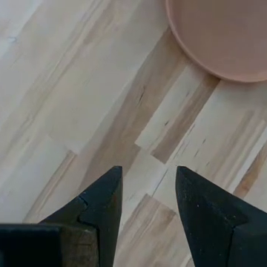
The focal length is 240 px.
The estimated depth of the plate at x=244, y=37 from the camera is 11.5 inches.
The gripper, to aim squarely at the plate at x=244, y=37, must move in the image up.
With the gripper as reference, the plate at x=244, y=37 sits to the right.
